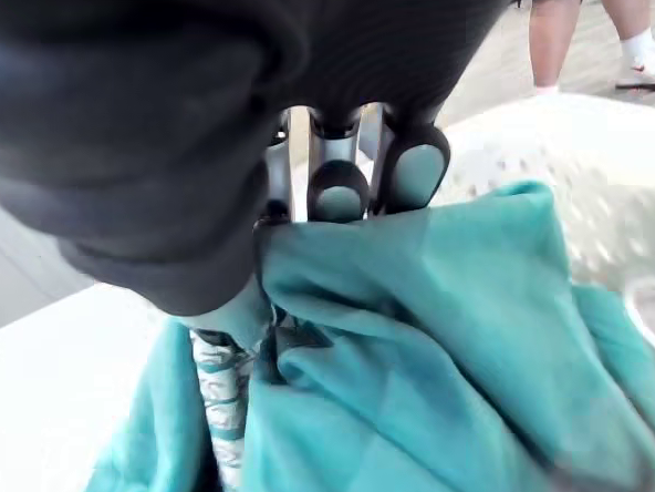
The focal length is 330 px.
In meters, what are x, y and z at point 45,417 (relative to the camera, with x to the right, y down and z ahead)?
(-0.193, 0.117, 0.220)

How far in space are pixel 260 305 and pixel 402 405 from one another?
0.142ft

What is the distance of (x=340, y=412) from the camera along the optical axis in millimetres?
82

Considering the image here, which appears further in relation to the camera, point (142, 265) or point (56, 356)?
point (56, 356)

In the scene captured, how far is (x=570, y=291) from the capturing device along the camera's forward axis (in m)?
0.098

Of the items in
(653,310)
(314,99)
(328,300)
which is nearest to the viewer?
(314,99)

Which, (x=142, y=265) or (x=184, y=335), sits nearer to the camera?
(x=142, y=265)

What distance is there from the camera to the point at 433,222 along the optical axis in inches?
3.57

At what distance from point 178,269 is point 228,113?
3.0 cm

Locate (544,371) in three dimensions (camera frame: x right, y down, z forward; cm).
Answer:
(5.4, 3.1, 8.5)

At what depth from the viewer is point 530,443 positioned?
0.271ft

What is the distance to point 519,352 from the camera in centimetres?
8.6

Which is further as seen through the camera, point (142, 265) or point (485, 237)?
point (485, 237)

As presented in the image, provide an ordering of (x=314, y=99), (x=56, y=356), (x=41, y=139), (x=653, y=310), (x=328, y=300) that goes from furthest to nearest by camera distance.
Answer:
1. (x=56, y=356)
2. (x=653, y=310)
3. (x=328, y=300)
4. (x=314, y=99)
5. (x=41, y=139)

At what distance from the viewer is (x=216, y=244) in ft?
0.207

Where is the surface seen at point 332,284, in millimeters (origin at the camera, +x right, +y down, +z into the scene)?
(1, 10, 89)

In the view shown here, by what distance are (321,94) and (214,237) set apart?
3.6cm

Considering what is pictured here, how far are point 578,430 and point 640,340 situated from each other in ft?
0.130

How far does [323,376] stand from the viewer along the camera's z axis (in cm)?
8.5

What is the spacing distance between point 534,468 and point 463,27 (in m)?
0.097

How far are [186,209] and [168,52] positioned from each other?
0.074 feet

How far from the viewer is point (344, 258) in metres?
0.087

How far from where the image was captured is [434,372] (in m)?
0.082
